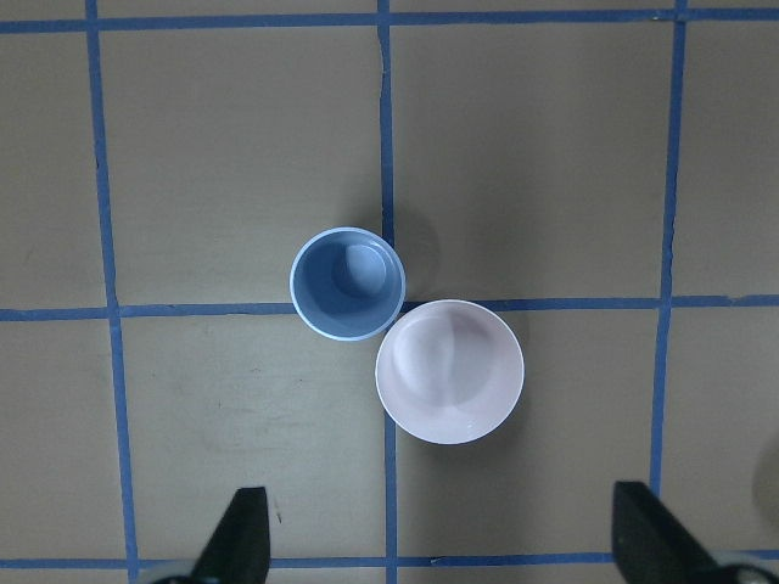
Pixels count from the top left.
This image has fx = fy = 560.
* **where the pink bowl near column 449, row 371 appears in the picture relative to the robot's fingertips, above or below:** above
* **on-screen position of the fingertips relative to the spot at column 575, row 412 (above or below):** below
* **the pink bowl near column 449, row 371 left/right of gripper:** right
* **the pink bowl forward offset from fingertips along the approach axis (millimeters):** 332
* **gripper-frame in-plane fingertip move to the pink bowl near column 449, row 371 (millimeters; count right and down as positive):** 35, 48
